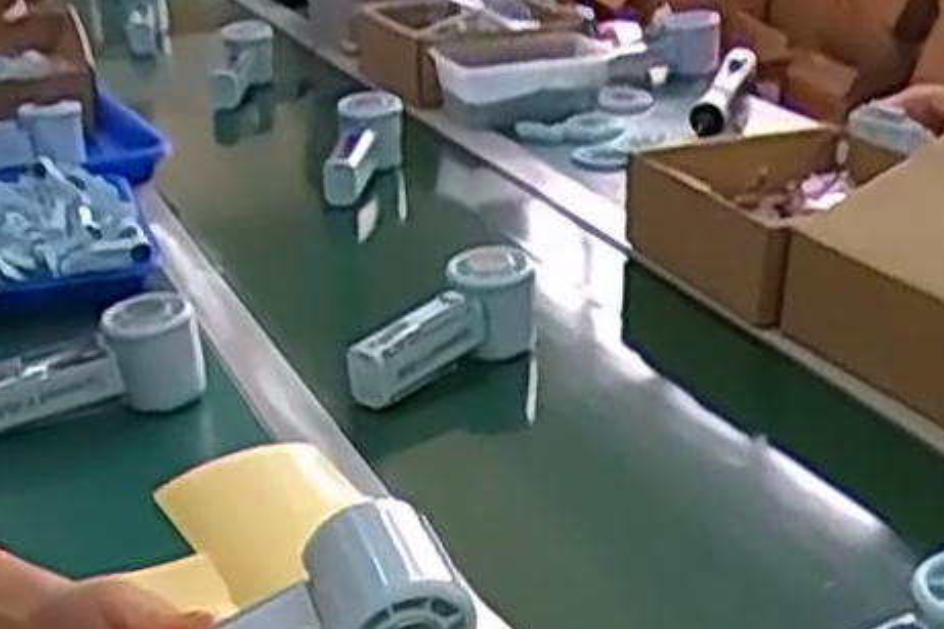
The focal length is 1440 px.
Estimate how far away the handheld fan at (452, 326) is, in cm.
92.9
